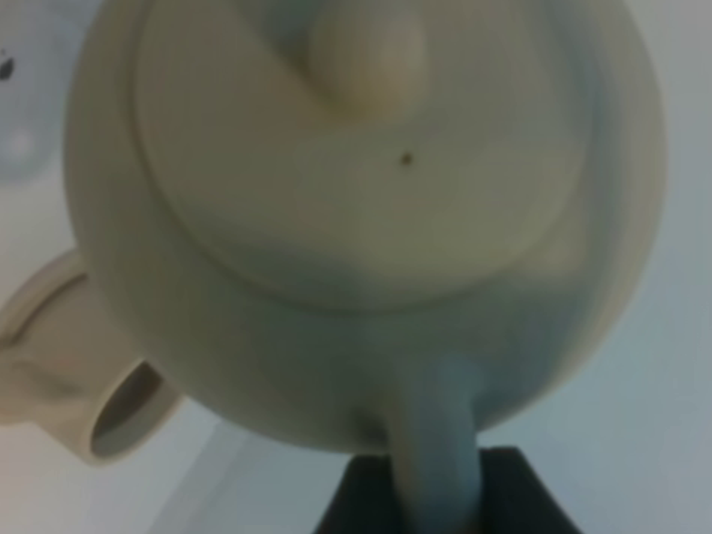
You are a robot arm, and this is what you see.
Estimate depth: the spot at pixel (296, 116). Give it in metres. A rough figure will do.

~0.13 metres

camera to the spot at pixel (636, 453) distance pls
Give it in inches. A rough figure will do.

~19 inches

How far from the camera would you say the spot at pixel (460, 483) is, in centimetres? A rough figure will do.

~10 centimetres

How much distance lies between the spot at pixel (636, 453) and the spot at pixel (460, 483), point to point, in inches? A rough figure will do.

~16 inches

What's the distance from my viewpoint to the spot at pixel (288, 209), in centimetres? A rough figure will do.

~13 centimetres

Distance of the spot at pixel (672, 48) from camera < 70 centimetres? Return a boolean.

True

